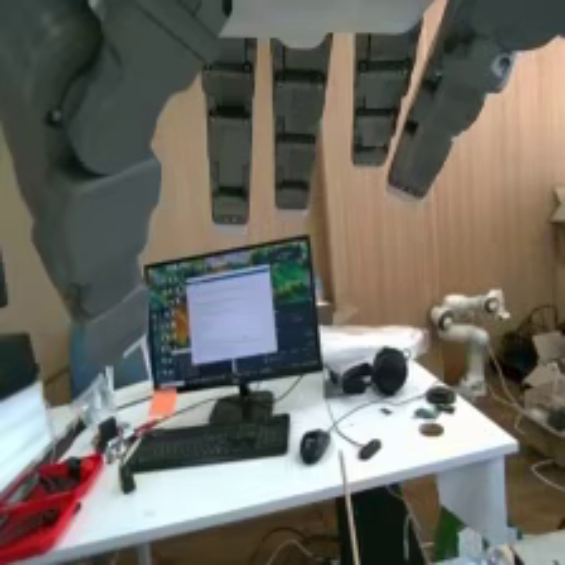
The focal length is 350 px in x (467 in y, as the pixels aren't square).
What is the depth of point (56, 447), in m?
1.135
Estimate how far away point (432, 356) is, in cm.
275.5
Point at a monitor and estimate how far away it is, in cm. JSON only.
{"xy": [235, 316], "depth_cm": 109.3}
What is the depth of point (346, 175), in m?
2.614
